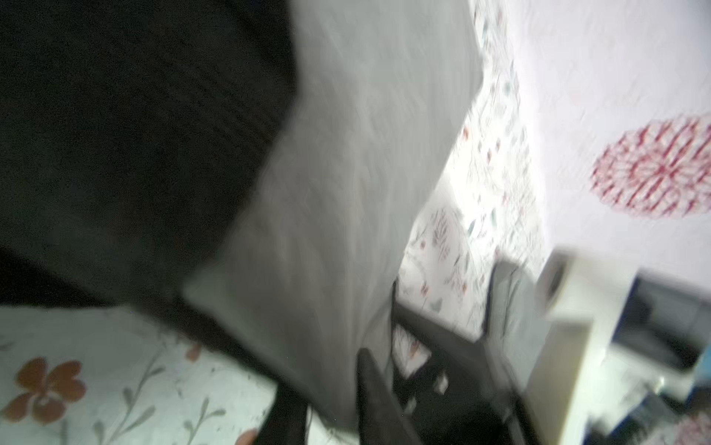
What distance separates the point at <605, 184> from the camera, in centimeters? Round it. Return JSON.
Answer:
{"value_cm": 47}
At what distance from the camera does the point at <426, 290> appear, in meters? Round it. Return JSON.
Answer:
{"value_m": 0.24}
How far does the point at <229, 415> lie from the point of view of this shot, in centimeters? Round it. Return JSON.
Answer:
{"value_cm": 12}
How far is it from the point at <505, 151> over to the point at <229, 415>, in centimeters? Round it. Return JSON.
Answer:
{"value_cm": 46}
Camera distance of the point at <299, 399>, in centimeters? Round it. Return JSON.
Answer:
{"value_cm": 7}
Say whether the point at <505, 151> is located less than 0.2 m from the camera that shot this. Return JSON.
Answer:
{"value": false}
